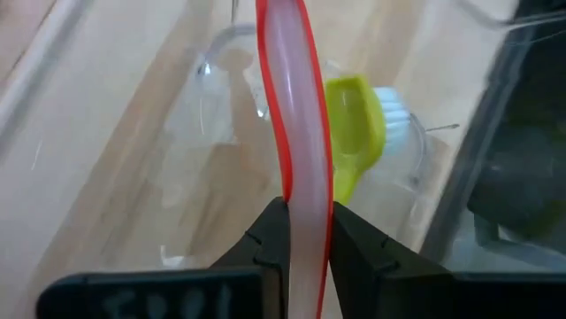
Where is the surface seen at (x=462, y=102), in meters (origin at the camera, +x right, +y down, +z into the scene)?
(0.129, -0.043, 0.206)

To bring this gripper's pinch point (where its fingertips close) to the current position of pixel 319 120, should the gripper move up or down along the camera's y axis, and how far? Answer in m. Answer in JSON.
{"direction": "up", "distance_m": 0.033}

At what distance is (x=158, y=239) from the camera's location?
0.15 metres

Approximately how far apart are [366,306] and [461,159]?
183 millimetres

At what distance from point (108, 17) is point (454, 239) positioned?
0.833 feet

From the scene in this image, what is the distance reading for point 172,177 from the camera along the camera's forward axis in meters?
0.15

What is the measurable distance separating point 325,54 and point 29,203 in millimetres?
172

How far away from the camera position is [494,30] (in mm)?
212

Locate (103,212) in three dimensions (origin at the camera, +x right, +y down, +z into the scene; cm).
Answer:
(-9.1, 2.5, 14.2)

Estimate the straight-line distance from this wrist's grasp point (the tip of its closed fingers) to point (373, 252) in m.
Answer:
0.04

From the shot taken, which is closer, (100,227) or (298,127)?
(298,127)

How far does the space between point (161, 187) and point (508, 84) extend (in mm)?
255

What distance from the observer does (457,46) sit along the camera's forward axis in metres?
0.20

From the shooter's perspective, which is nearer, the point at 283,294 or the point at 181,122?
the point at 283,294

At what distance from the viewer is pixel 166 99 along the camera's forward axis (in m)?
0.15

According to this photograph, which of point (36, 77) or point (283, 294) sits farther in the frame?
point (36, 77)

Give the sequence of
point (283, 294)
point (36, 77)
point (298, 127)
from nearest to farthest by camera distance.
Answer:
1. point (283, 294)
2. point (298, 127)
3. point (36, 77)

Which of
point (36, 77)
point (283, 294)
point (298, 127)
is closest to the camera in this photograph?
point (283, 294)

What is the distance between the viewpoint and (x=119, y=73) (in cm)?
14.2

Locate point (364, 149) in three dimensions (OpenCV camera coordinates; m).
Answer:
(0.042, -0.006, 0.150)

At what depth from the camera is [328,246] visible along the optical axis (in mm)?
94

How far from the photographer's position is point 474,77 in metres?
0.21

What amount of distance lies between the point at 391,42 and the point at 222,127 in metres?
0.12

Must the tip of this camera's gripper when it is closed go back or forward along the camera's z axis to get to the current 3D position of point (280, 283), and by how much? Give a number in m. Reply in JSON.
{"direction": "back", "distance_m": 0.050}

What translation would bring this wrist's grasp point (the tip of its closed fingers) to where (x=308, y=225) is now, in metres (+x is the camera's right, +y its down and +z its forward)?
(-0.002, 0.003, -0.011)

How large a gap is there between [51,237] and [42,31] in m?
0.10

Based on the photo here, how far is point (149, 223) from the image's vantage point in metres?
0.15
